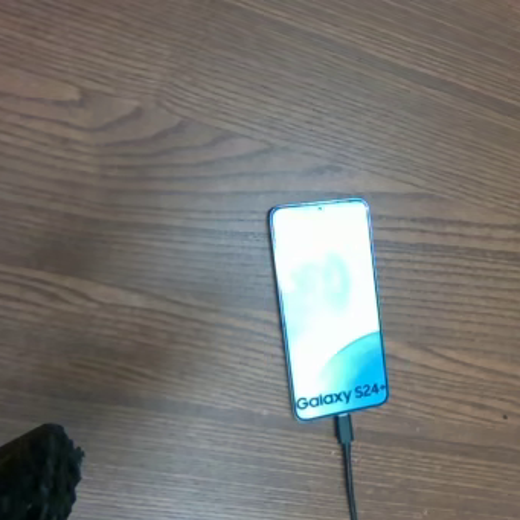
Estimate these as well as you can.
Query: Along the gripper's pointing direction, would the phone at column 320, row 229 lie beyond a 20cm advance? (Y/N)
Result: Y.
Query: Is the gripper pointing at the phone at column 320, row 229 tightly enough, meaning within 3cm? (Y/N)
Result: N.
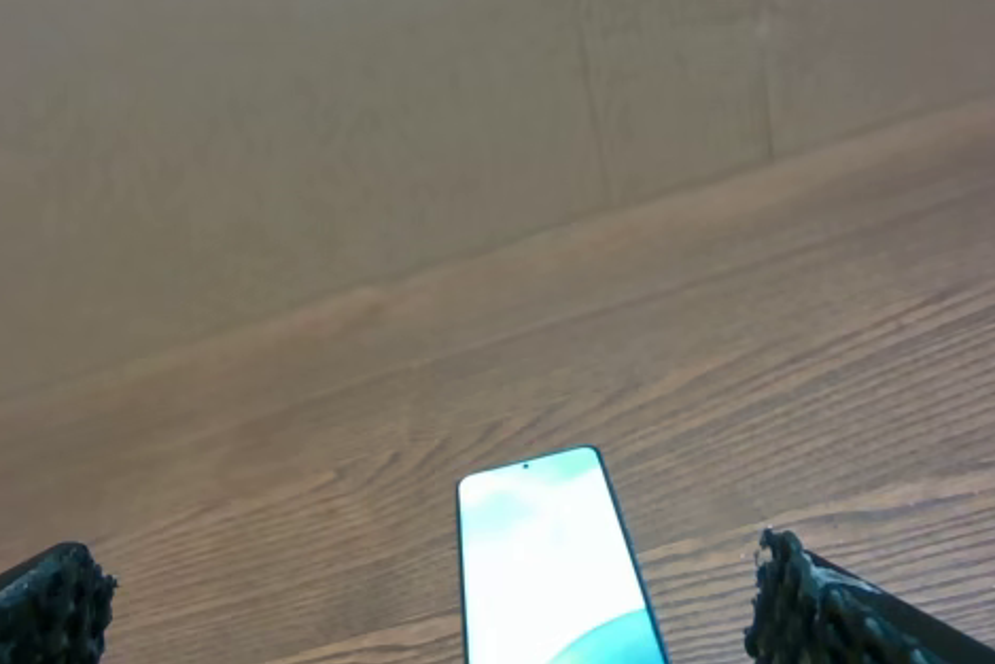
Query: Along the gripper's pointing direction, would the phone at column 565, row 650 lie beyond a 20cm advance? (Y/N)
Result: N.
